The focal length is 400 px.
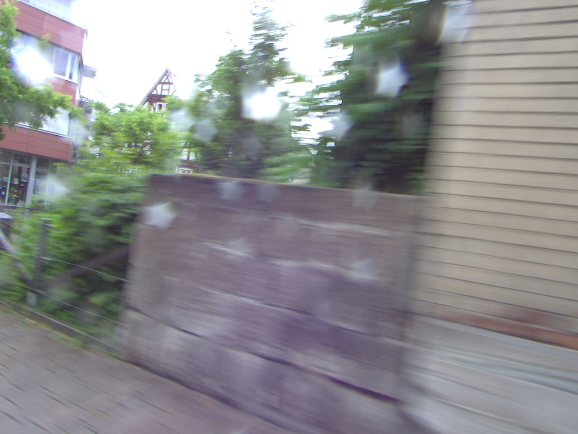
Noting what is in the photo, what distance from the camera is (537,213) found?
89.7 inches

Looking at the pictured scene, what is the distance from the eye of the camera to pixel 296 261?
9.30 feet

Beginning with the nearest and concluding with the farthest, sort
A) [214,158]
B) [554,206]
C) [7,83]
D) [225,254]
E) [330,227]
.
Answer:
[554,206]
[330,227]
[225,254]
[214,158]
[7,83]

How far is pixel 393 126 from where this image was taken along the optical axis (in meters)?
3.17

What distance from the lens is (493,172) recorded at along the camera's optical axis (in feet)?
7.73

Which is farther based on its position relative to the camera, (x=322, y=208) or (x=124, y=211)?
(x=124, y=211)

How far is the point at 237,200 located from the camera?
3069mm

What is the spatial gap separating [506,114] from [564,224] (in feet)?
2.10

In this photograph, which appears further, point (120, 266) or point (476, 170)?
point (120, 266)

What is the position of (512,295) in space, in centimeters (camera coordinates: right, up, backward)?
(119, -41, -228)

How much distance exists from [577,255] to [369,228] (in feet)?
3.44

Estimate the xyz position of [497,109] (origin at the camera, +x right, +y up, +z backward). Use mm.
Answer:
(1148, 573, -2361)

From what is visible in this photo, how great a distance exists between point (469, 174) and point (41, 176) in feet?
79.7

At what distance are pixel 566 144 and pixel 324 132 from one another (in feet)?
6.90

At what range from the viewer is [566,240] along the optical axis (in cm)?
221

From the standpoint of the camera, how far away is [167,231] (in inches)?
134

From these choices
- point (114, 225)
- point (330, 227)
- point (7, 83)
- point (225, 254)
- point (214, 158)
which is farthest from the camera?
point (7, 83)

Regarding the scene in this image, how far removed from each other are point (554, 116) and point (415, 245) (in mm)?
955

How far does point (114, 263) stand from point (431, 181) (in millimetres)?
3498

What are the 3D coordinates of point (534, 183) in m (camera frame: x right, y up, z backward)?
(1.30, 0.17, -2.28)

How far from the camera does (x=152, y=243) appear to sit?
11.4 feet

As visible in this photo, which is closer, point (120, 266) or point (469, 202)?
point (469, 202)

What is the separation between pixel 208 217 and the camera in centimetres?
318
